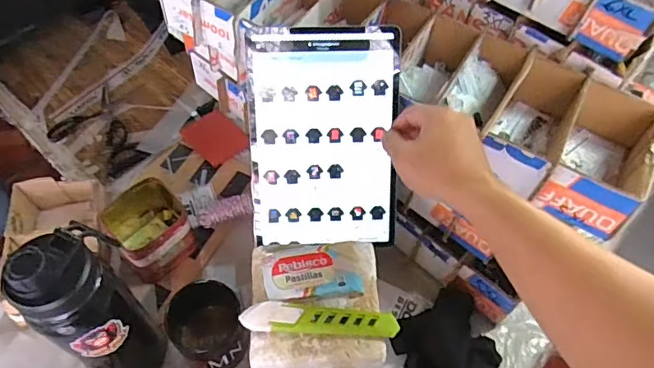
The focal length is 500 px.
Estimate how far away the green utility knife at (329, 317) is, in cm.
51.4
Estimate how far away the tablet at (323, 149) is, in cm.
55.7
